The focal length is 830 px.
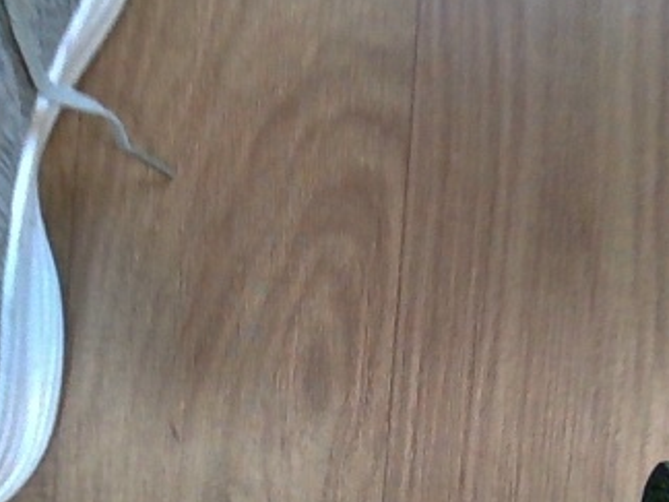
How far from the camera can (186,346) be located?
258 millimetres

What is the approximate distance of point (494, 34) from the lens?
27.1 cm

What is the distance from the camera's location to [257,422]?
258 millimetres

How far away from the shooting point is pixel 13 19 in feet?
0.619

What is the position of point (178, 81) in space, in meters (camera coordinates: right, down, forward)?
(-0.050, -0.054, 0.262)

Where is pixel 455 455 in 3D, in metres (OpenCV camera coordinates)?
(0.038, 0.065, 0.263)

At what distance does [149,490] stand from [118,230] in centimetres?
8.4

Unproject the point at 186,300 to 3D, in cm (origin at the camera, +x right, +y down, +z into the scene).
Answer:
(-4.7, 1.6, 25.8)

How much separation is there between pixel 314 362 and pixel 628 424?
0.101 meters

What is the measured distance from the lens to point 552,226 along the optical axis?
270 mm

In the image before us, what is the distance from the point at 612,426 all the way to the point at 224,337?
0.413 ft

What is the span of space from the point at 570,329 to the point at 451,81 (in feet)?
0.285

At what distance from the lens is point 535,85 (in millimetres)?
272

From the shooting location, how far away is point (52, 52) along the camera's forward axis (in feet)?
0.716

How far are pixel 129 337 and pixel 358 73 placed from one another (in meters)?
0.111

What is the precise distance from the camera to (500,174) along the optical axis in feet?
0.883

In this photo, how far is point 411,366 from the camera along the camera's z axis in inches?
10.37

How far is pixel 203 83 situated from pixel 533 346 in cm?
13.4
